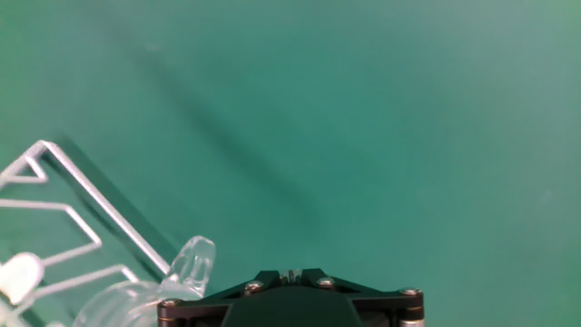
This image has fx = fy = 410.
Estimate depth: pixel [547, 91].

Around 39 centimetres.

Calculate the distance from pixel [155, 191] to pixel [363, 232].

Around 20 centimetres.

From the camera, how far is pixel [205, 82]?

Around 38 centimetres.

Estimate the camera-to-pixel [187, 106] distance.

Around 38 centimetres.

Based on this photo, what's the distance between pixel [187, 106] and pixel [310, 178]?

Around 13 centimetres.

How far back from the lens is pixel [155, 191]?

Around 38 centimetres.

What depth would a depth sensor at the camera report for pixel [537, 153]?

Around 39 centimetres.

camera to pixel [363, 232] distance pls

Around 38 centimetres.

